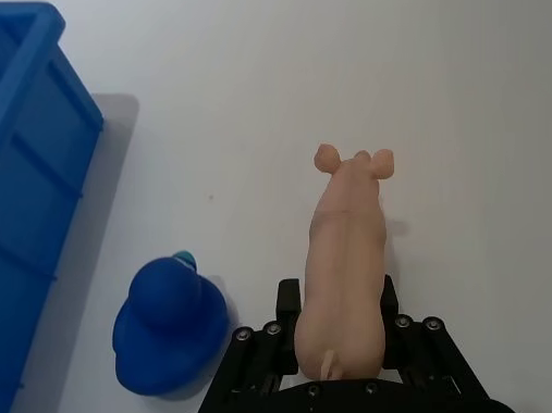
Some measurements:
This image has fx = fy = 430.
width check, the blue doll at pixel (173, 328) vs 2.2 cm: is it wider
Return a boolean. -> true
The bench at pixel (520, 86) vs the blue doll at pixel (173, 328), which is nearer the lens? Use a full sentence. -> The bench at pixel (520, 86) and the blue doll at pixel (173, 328) differ in depth, and the closer of them is the blue doll.
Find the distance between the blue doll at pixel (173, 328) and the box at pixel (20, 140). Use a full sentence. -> The real-world distance between the blue doll at pixel (173, 328) and the box at pixel (20, 140) is approximately 10.8 cm.
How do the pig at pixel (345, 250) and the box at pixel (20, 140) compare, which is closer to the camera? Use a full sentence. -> Comparing the pig at pixel (345, 250) and the box at pixel (20, 140), the smaller distance from the camera belongs to the pig.
